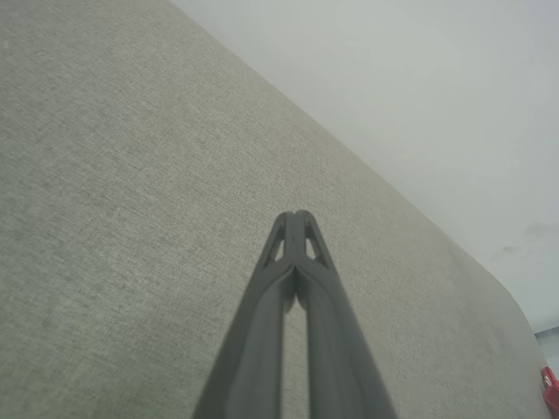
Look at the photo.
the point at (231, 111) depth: 0.309 m
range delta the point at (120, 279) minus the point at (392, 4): -0.315 m
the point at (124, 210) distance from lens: 0.186 m
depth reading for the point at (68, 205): 0.170 m
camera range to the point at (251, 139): 0.302 m
